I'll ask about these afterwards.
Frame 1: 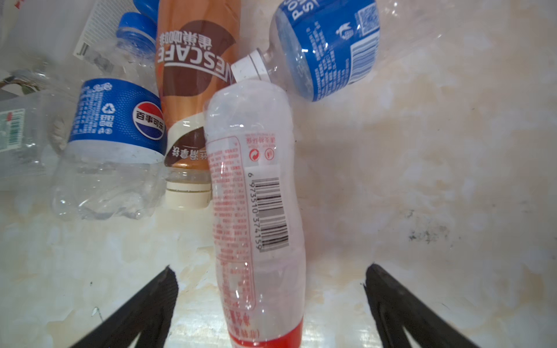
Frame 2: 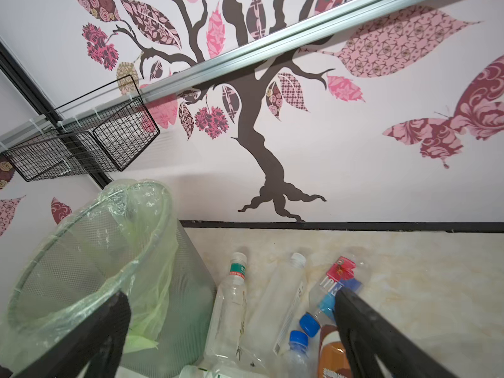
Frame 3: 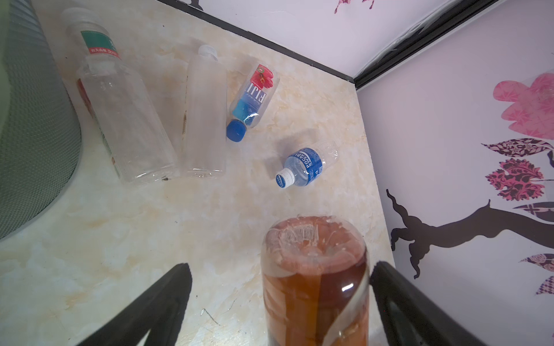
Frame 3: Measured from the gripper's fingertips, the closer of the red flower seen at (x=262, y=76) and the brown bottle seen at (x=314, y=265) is the brown bottle.
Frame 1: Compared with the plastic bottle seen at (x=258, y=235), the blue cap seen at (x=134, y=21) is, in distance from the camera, farther.
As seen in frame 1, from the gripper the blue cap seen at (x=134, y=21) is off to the left.
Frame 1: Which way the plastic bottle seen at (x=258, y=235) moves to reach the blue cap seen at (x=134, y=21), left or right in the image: left.
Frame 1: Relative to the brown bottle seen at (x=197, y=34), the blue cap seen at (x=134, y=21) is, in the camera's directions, 6.5 centimeters left, 3.1 centimeters up and 3.3 centimeters forward.
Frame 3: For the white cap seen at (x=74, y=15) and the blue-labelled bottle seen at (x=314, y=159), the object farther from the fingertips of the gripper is the white cap.
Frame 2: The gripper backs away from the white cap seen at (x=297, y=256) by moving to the left.
